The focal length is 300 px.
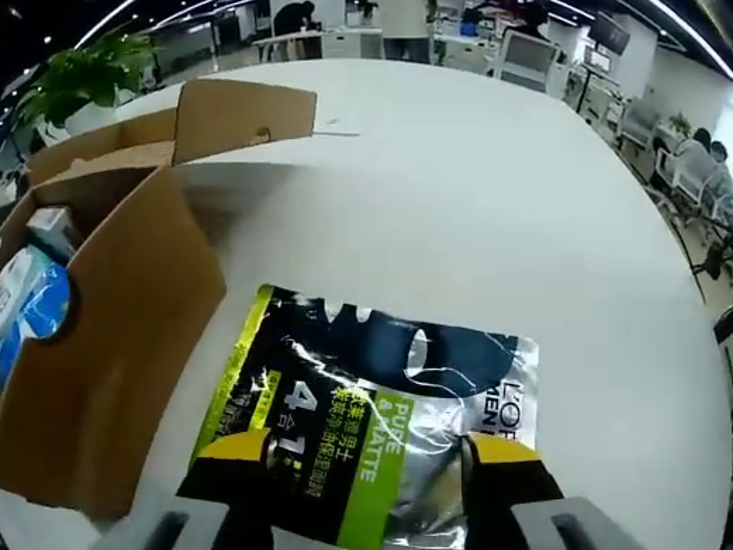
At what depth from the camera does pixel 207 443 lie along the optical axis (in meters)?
0.109

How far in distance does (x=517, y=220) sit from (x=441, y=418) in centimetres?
17.1

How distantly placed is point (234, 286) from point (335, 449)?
113 mm

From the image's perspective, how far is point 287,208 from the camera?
0.218 metres

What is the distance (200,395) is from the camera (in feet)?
0.410

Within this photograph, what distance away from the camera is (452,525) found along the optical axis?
0.291ft

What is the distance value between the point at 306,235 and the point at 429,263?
8.4 cm

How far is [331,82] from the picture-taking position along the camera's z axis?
0.489m

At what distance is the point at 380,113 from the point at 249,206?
24.1 cm

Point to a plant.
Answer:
(85,79)

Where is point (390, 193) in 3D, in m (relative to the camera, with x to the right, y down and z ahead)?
(0.019, -0.066, 0.232)

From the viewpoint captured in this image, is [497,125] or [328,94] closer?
[497,125]

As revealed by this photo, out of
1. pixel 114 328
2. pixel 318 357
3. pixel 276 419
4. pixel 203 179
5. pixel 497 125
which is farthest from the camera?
pixel 497 125

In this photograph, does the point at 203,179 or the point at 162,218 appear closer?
the point at 162,218

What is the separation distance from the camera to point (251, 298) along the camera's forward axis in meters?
0.165

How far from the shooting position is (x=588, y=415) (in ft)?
0.383

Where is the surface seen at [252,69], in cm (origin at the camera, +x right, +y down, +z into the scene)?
(-34.1, -64.2, 70.2)

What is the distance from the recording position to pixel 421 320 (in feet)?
0.514
